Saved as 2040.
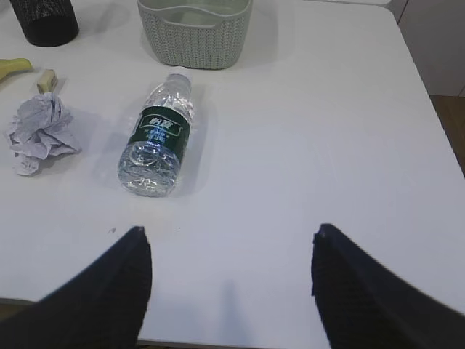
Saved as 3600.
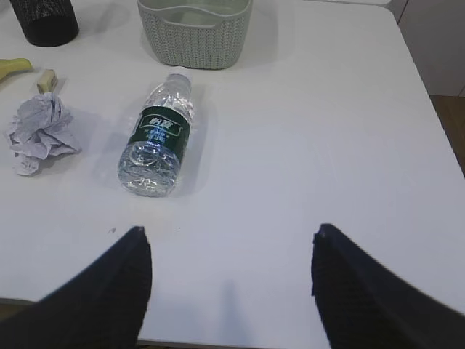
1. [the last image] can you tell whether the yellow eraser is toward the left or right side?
left
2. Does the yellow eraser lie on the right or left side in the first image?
left
